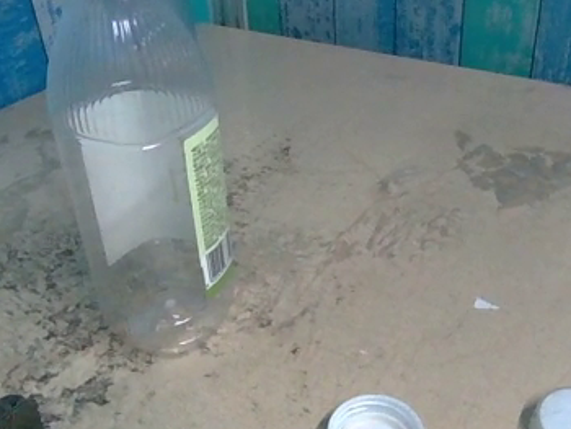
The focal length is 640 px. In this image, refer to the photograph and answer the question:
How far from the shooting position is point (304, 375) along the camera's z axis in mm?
309

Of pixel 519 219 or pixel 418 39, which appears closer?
pixel 519 219

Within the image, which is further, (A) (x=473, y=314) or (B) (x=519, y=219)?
(B) (x=519, y=219)

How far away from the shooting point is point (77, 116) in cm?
25.8

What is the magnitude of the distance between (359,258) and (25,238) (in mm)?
215

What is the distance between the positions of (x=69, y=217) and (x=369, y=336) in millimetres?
225

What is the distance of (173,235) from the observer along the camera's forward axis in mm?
289

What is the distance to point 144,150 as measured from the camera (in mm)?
263

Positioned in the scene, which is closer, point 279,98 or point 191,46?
point 191,46

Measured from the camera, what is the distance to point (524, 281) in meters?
0.36

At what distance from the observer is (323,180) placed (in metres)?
0.46

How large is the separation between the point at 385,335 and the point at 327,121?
0.854 ft

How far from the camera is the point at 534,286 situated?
0.35 m

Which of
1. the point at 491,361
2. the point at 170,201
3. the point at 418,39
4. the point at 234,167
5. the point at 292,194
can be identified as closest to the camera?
the point at 170,201

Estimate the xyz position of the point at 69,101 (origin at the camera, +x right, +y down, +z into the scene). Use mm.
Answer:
(-85, -45, 257)

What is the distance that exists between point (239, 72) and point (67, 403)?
0.42 meters

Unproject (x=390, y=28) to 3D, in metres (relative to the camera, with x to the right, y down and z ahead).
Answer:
(0.123, -0.217, 0.736)

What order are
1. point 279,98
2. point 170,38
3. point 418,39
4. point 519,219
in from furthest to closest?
point 418,39, point 279,98, point 519,219, point 170,38

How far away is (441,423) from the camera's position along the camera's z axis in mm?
281

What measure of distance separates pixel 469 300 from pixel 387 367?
6.9 cm

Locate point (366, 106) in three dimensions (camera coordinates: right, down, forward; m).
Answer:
(0.073, -0.097, 0.570)

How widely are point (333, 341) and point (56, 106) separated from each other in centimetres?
17.2

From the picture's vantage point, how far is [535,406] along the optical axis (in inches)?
10.88
